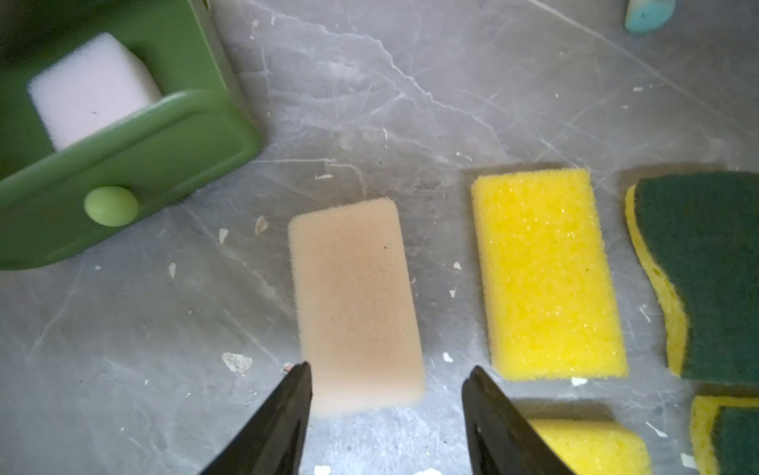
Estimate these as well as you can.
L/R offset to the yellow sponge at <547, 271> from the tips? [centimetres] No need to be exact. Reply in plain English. Measured left/right from the fingertips, the yellow sponge at <547, 271> sits 10 centimetres to the right.
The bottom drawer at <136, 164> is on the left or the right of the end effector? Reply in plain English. Aligning the TCP with the bottom drawer at <136, 164> requires a shift to the left.
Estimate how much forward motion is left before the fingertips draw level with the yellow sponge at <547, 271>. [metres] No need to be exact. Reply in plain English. The along-axis distance from the fingertips to the yellow sponge at <547, 271> works out to 0.07 metres.
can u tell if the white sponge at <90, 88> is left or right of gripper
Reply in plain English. Aligning the TCP with the white sponge at <90, 88> requires a shift to the left.
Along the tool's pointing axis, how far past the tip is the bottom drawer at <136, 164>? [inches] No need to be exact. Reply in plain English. The forward offset of the bottom drawer at <136, 164> from the gripper's fingertips along the gripper's axis is 4 inches.
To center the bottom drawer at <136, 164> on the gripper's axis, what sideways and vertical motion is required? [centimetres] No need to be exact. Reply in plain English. In the gripper frame, pointing the fingers straight at the bottom drawer at <136, 164> calls for a shift of 15 centimetres to the left and 5 centimetres up.
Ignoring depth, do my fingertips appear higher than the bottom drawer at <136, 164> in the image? No.
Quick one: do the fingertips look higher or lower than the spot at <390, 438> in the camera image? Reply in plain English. In the camera image, the fingertips appear higher than the spot at <390, 438>.
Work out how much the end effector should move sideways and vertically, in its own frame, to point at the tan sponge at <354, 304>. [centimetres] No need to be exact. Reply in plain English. Aligning the claw with the tan sponge at <354, 304> in gripper coordinates takes 2 centimetres to the left and 2 centimetres down.
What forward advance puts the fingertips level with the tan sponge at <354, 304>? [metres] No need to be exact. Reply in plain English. The approach depth from the fingertips to the tan sponge at <354, 304> is about 0.06 metres.
